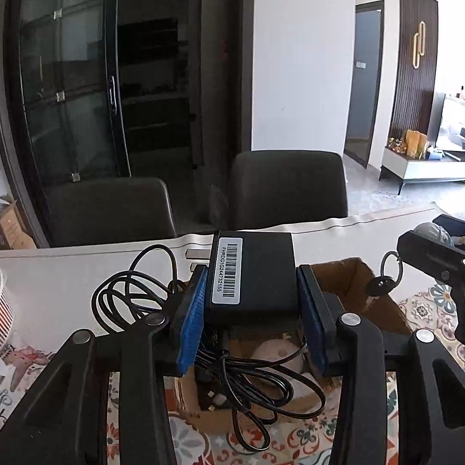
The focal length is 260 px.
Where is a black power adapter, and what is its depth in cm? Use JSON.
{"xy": [263, 257], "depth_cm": 12.1}
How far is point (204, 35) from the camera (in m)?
1.192
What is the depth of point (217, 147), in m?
1.562
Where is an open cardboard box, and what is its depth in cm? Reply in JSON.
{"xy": [346, 273], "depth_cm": 31.1}
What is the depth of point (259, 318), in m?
0.101
